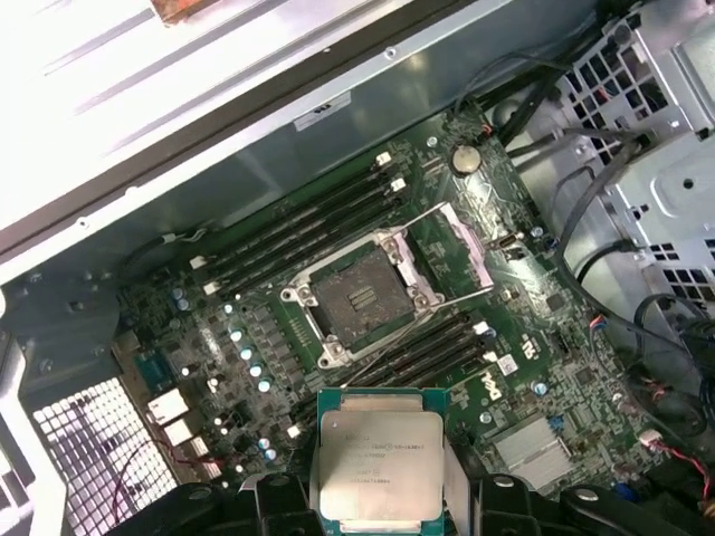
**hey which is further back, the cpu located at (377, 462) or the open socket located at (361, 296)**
open socket

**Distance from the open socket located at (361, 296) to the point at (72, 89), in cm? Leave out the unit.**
27.8

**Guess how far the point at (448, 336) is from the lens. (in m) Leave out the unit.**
0.318

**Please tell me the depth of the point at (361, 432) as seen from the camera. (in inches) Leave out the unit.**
6.0

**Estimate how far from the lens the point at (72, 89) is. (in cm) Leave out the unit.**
34.2

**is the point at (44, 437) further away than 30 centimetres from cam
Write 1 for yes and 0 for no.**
0

